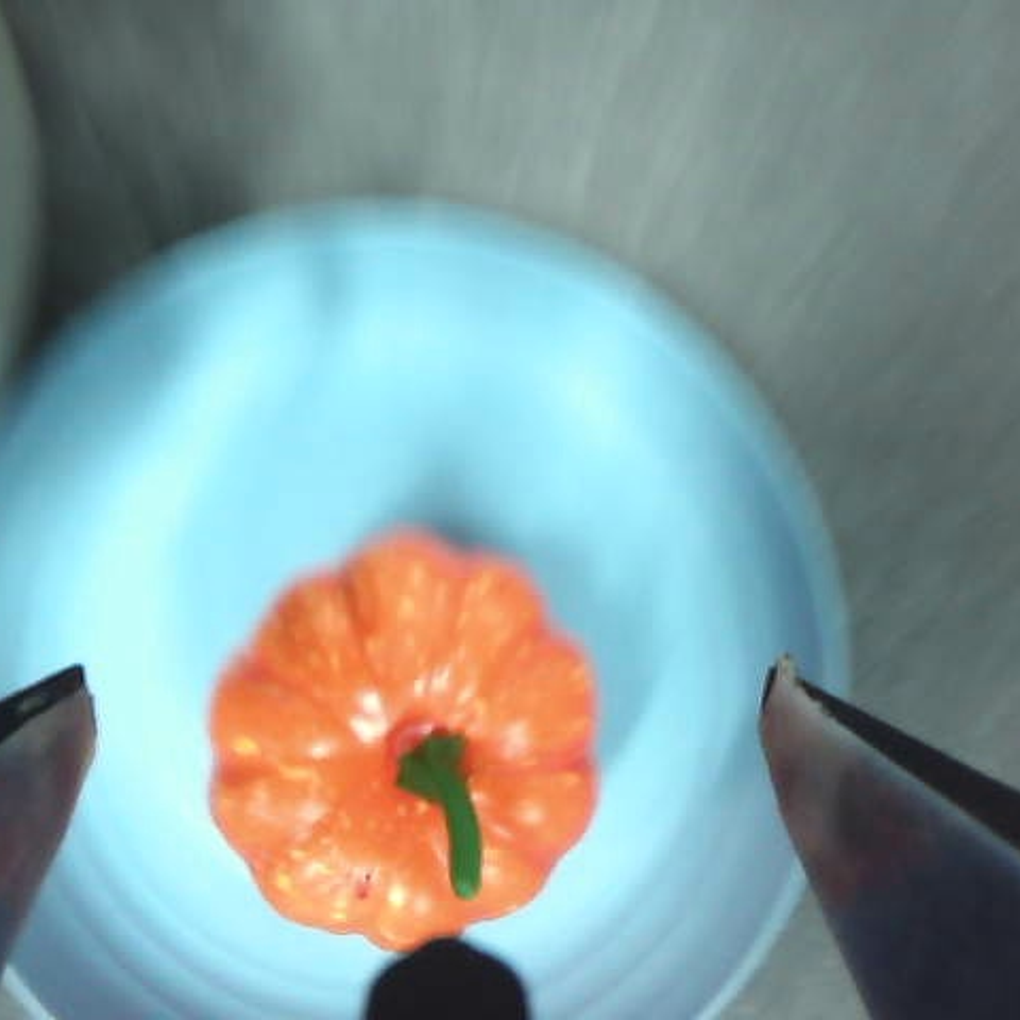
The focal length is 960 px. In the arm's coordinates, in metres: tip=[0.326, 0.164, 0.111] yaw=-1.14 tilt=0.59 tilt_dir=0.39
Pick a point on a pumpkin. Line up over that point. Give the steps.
Pumpkin: pixel (404, 732)
Spot straight below the gripper: (422, 698)
Offset right in the image ≈ -0.003 m
Offset up in the image ≈ -0.006 m
Image right, in the arm's axes = (cos(yaw), sin(yaw)) = (cos(-1.14), sin(-1.14)) = (0.418, -0.909)
Image up, in the arm's axes = (-sin(yaw), cos(yaw)) = (0.909, 0.418)
Move = offset right * image right + offset up * image up = -0.003 * (0.418, -0.909) + (-0.006) * (0.909, 0.418) = (-0.007, 0.000) m
Target = tip + move = (0.326, 0.164) + (-0.007, 0.000) = (0.319, 0.164) m
Distance to move = sqrt((-0.007)^2 + 0.000^2) = 0.007 m
Lined up already (within 0.02 m)? 0.007 < 0.02, so yes
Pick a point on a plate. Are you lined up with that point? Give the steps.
Plate: pixel (372, 385)
Spot straight below the gripper: (422, 698)
Offset right in the image ≈ -0.012 m
Offset up in the image ≈ 0.077 m
Image right, in the arm's axes = (cos(yaw), sin(yaw)) = (cos(-1.14), sin(-1.14)) = (0.418, -0.909)
Image up, in the arm's axes = (-sin(yaw), cos(yaw)) = (0.909, 0.418)
Move = offset right * image right + offset up * image up = -0.012 * (0.418, -0.909) + 0.077 * (0.909, 0.418) = (0.065, 0.043) m
Target = tip + move = (0.326, 0.164) + (0.065, 0.043) = (0.391, 0.207) m
Distance to move = sqrt(0.065^2 + 0.043^2) = 0.078 m
Lined up (within 0.02 m)? 0.078 >= 0.02, so no
